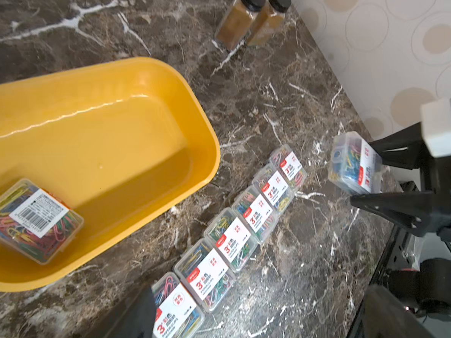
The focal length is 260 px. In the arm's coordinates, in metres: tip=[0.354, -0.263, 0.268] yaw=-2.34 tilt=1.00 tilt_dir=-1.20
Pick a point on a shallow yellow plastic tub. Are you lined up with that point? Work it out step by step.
Shallow yellow plastic tub: pixel (107, 134)
Spot straight below the gripper: (136, 279)
Gap right in the image ≈ -0.060 m
Gap up in the image ≈ 0.154 m
Image right, in the arm's axes = (cos(yaw), sin(yaw)) = (cos(-2.34), sin(-2.34)) = (-0.696, -0.718)
Image up, in the arm's axes = (-sin(yaw), cos(yaw)) = (0.718, -0.696)
Move = gap right × image right + gap up × image up = -0.060 × (-0.696, -0.718) + 0.154 × (0.718, -0.696) = (0.152, -0.064) m
Target = tip + move = (0.354, -0.263) + (0.152, -0.064) = (0.506, -0.327) m
Length of the move = √(0.152² + (-0.064)²) = 0.165 m
Lined up (within 0.02 m)? 0.165 ≥ 0.02, so no
